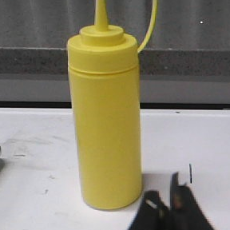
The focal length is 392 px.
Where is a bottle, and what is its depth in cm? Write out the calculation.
Location: (105, 123)
Opposite edges: (68, 81), (139, 88)
Size in pixels = sqrt((139 - 68)^2 + (88 - 81)^2) = 71 px
Actual size ≈ 6.2 cm
Depth = focal length * actual size / size in pixels = 392 * 6.2 / 71 = 34.2 cm
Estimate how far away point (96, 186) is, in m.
0.380
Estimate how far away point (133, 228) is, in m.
0.089
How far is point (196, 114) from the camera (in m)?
0.585
